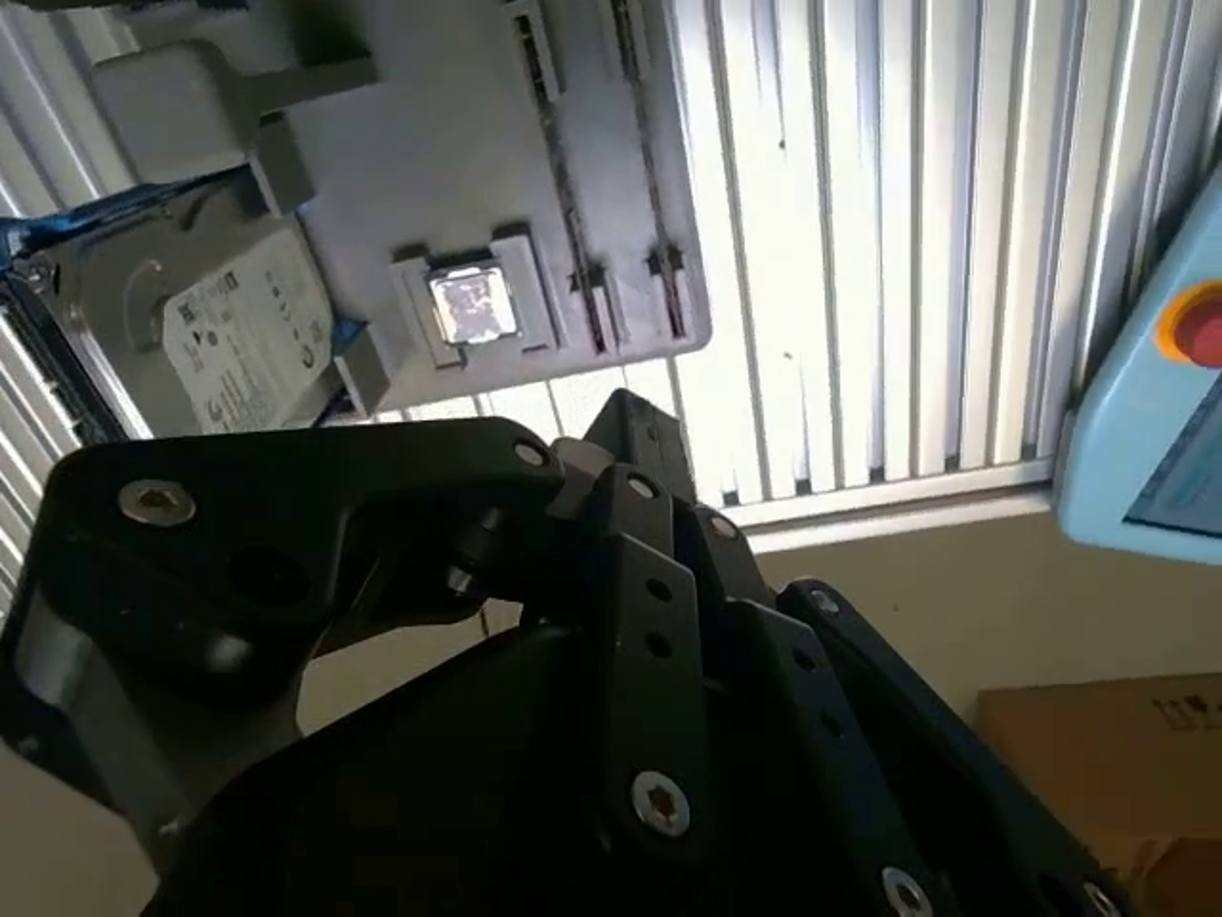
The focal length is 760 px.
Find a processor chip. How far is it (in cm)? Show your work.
Position in the image: (472, 304)
Edges: (464, 267), (482, 342)
Size in the image = √((482 - 464)² + (342 - 267)²) = 77 px
Real size ≈ 3.4 cm
Depth = focal length × real size / size in the image = 760 × 3.4 / 77 = 33.6 cm
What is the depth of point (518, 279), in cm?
33.8
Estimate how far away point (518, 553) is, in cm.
10.7
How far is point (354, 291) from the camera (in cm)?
34.9
